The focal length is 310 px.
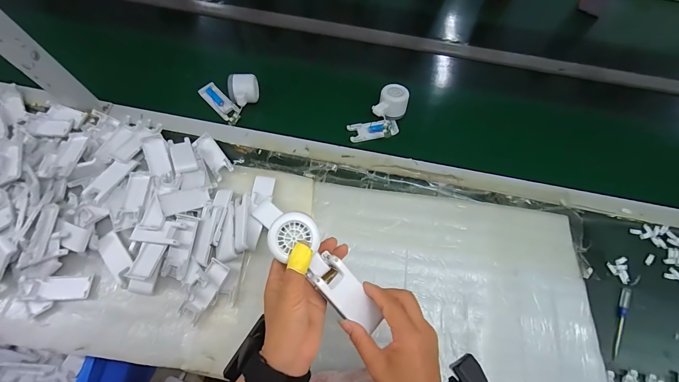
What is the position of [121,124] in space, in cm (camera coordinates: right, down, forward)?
(-43.1, -13.1, 61.4)

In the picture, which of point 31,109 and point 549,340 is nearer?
point 549,340

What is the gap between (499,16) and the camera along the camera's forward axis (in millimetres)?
857

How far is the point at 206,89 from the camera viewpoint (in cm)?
66.7

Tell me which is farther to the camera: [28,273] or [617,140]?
[617,140]

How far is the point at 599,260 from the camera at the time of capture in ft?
1.889

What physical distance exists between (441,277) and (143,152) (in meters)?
0.600

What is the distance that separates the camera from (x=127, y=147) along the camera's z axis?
1.944ft

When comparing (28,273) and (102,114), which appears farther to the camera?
(102,114)

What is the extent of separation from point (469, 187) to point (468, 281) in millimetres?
183

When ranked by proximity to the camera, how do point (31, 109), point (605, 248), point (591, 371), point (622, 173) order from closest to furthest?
point (591, 371)
point (605, 248)
point (31, 109)
point (622, 173)

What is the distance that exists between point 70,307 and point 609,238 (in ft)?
3.155

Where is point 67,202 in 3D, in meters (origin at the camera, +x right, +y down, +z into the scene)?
(-0.481, 0.020, 0.548)

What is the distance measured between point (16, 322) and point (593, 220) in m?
1.028

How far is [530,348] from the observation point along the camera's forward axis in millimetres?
506

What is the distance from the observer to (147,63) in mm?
1518

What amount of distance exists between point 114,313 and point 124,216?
0.160m

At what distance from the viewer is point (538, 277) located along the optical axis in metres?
0.554

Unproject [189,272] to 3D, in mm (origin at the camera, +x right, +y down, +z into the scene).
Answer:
(-247, 135, 510)

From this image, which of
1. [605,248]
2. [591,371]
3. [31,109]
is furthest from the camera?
[31,109]

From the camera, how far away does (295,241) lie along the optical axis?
1.107 ft

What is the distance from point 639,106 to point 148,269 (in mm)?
2181

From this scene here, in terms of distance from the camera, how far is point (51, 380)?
24.28 inches
